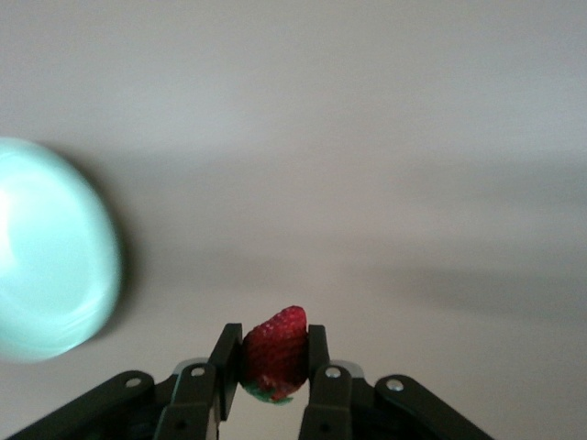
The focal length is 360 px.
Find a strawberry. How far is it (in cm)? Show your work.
Pixel: (275, 354)
Opposite edges: (272, 402), (275, 314)
Span in pixels = √((275 − 272)² + (402 − 314)²) = 88 px
Real span ≈ 3.4 cm
Depth = focal length × real span ÷ span in pixels = 360 × 3.4 ÷ 88 = 13.9 cm
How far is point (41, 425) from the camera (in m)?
0.090
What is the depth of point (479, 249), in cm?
26.7
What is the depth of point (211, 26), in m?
0.268
